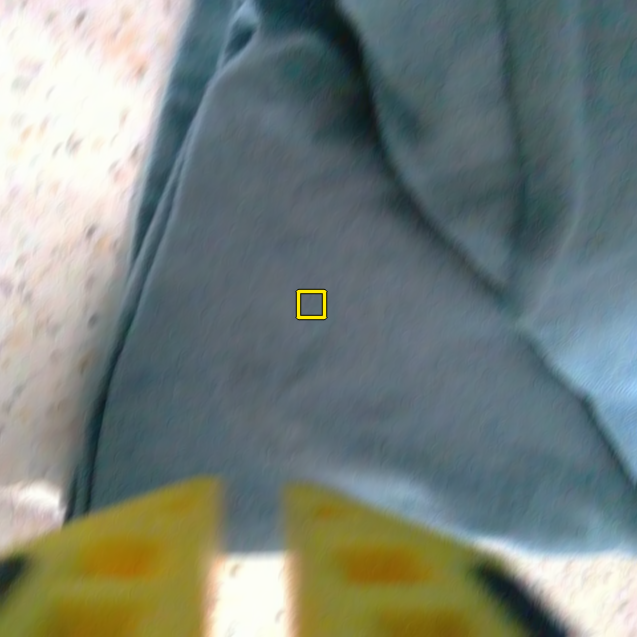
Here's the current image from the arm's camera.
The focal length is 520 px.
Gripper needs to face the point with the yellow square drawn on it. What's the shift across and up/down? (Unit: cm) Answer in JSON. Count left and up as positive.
{"left_cm": -1.6, "up_cm": 1.3}
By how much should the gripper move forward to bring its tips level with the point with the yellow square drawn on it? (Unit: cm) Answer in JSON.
{"answer_cm": 5.8}
